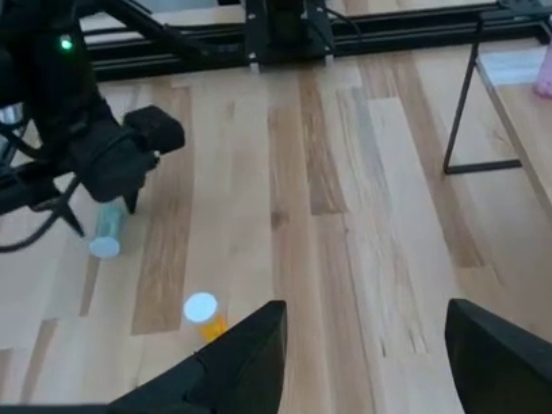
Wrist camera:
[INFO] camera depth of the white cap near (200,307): 0.346 m
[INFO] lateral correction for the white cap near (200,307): left
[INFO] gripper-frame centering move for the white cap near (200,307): left by 0.111 m; down by 0.113 m
